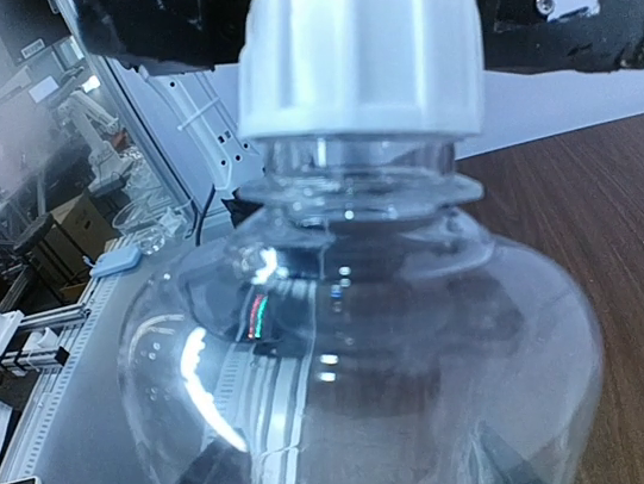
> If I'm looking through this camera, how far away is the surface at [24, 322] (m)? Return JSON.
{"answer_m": 0.773}
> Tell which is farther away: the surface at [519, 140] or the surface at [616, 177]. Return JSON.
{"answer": "surface at [519, 140]"}
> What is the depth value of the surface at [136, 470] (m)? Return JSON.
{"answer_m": 0.404}
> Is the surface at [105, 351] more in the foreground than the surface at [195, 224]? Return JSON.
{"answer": true}
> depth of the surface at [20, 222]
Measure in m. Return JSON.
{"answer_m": 2.714}
